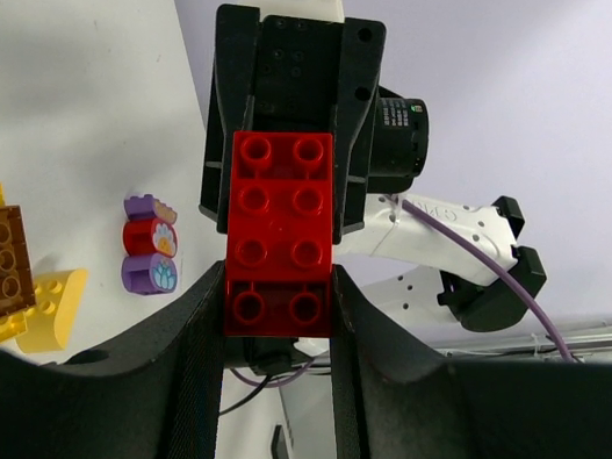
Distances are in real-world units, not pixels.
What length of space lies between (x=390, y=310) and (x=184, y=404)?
45.2 centimetres

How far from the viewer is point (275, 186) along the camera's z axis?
0.436 feet

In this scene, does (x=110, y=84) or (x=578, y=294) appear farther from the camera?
(x=578, y=294)

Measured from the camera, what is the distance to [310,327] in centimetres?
12.9

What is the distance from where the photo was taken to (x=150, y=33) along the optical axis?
582mm

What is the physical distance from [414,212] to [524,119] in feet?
1.579

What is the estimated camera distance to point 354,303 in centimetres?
10.7

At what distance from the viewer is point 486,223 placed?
0.419 m

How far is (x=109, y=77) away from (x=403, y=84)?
0.461m

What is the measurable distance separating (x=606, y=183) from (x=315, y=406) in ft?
2.533

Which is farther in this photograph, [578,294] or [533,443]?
[578,294]

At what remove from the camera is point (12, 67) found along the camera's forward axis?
332 mm

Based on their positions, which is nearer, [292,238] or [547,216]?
[292,238]

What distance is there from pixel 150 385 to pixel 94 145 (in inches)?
16.50

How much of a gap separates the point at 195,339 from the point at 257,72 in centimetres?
15.3

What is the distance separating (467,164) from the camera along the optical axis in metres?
0.790

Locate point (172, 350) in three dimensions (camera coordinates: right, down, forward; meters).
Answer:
(-0.023, 0.021, 0.078)

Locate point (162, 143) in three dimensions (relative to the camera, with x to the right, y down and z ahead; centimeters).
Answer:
(-18.6, -11.1, 58.0)

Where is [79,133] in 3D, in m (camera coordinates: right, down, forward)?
(-0.207, -0.088, 0.406)

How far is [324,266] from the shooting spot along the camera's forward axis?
13.1 centimetres

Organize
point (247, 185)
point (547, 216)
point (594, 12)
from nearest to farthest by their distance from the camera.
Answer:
1. point (247, 185)
2. point (594, 12)
3. point (547, 216)

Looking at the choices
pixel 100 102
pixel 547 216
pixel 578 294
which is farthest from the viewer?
pixel 578 294

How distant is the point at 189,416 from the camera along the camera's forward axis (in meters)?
0.089
